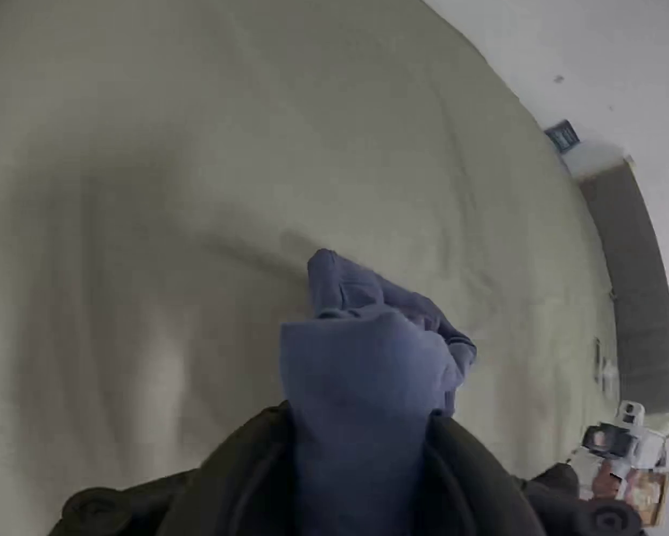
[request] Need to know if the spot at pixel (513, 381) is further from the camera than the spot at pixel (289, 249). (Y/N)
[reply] Y
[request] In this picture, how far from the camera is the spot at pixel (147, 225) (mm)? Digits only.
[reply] 162
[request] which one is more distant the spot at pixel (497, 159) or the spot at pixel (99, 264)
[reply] spot at pixel (497, 159)
